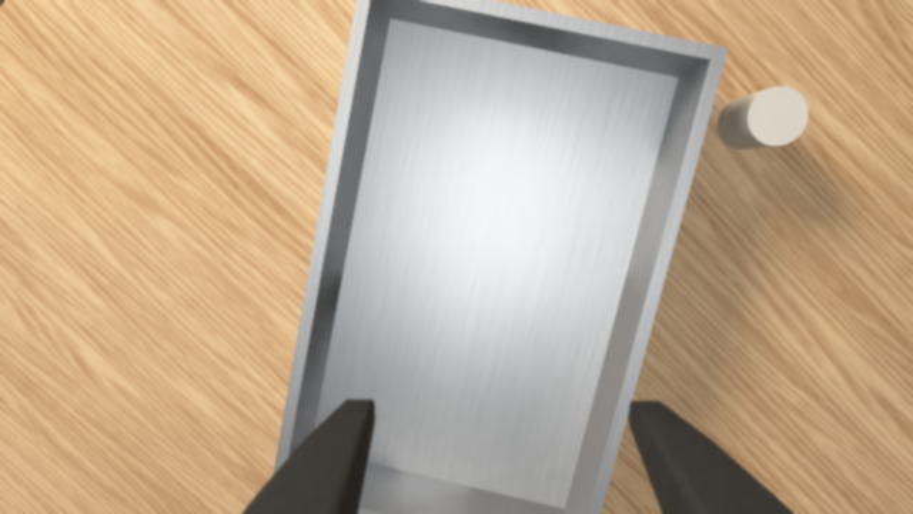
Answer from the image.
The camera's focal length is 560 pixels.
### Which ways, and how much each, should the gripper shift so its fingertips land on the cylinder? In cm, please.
14.1cm to the right, 3.8cm up and 17.9cm forward

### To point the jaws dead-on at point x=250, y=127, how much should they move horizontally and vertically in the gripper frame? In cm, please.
13.4cm to the left and 2.5cm up

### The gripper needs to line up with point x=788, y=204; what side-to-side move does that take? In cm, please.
17.7cm to the right

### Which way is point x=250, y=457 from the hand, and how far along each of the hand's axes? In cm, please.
14.5cm to the left, 17.8cm down and 18.6cm forward

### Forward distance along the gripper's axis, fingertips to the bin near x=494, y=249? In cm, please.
Around 20.6cm

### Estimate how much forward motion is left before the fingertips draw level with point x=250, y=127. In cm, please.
Around 23.6cm

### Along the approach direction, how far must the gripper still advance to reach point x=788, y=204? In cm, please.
Around 20.4cm

